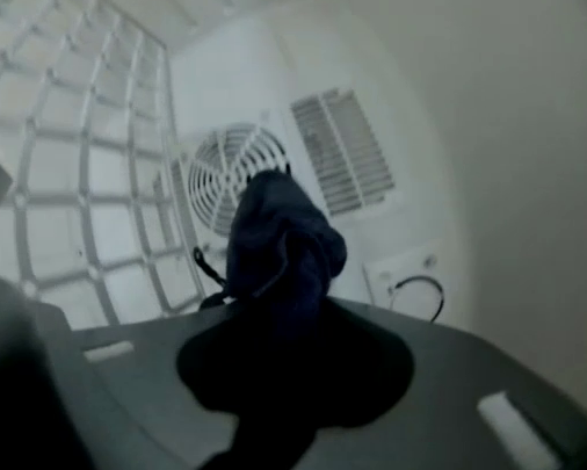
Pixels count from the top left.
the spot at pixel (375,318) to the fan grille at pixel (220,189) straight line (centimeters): 10.6
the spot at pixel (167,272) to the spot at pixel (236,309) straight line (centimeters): 9.8
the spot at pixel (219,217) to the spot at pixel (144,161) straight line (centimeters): 11.4
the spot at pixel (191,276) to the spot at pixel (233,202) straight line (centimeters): 7.5
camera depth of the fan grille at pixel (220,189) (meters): 0.101
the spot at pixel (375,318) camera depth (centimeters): 6.5
